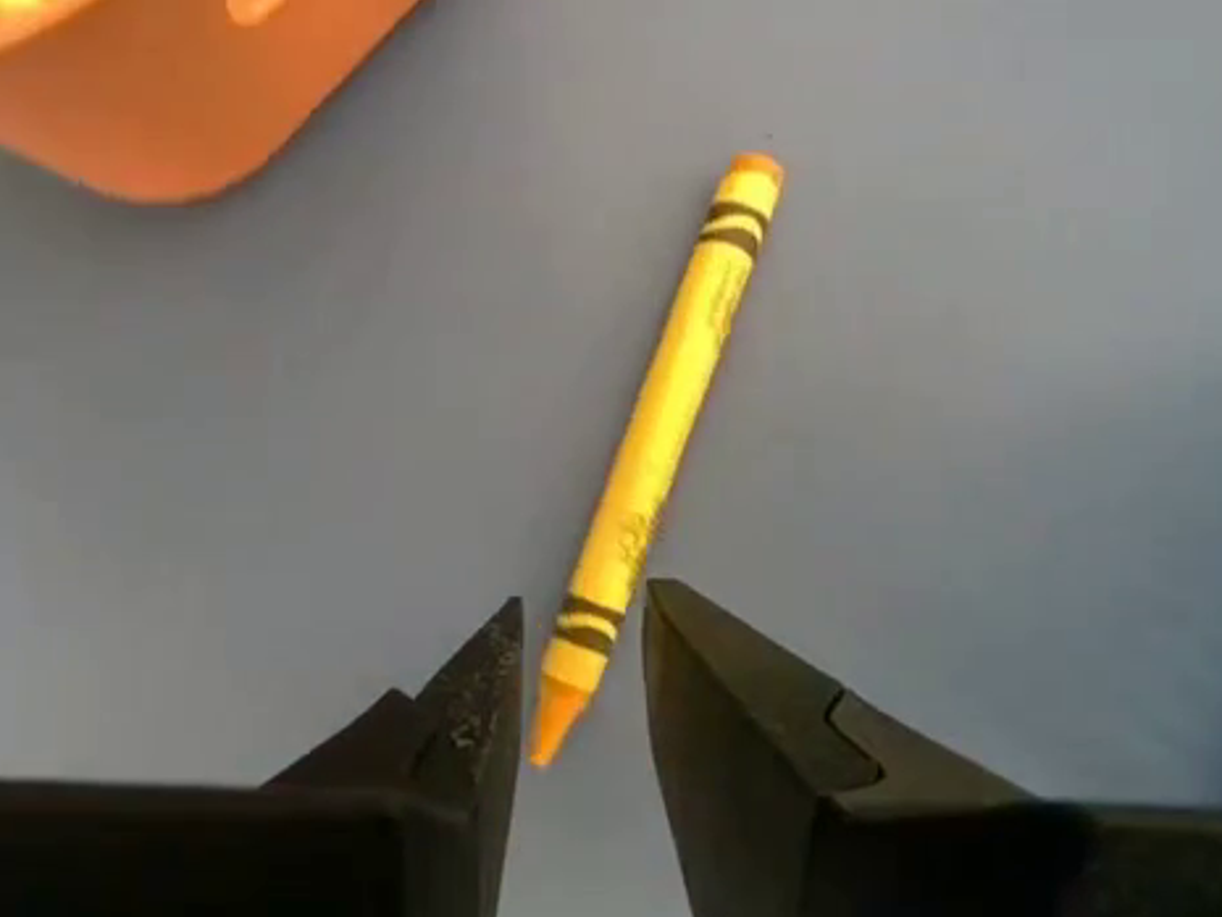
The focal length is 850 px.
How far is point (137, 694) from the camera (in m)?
0.14
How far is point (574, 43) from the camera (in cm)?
13.9
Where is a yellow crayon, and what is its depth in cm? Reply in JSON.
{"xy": [658, 463], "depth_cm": 12.6}
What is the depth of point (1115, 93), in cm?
13.3
